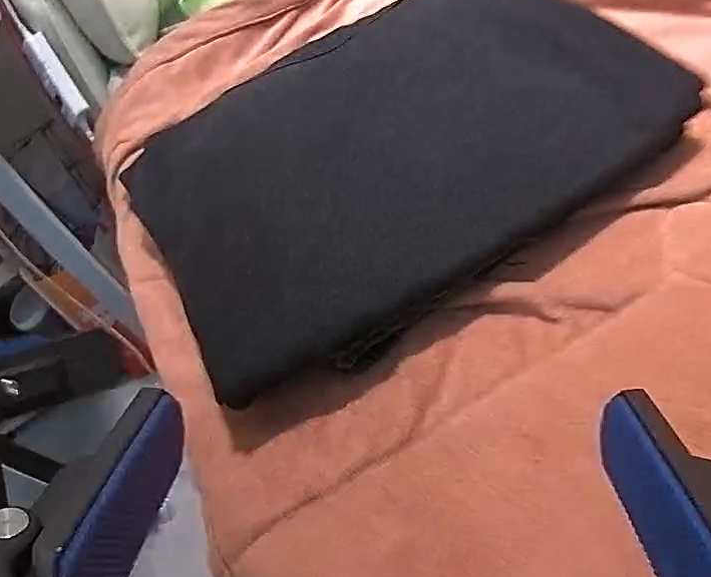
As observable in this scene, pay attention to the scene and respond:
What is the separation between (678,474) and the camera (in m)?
0.089

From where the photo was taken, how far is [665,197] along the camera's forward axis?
327 millimetres

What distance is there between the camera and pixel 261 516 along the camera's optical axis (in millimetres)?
289

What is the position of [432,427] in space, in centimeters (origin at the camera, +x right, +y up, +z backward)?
(3.6, -6.6, -29.9)

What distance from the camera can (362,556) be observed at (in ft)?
0.864

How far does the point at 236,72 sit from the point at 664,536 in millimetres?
508

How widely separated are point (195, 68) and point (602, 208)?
372 millimetres

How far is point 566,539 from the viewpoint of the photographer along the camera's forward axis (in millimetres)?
242

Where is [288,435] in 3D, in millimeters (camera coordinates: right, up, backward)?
(-34, -74, -317)

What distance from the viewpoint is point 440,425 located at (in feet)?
0.978

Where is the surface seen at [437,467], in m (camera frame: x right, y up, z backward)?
(0.037, -0.082, -0.285)

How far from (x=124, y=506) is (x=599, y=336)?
0.851ft

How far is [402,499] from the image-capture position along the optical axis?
0.279 m

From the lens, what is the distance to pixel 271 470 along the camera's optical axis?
0.306 m

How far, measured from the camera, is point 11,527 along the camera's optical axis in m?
0.080

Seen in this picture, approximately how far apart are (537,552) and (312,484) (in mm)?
109
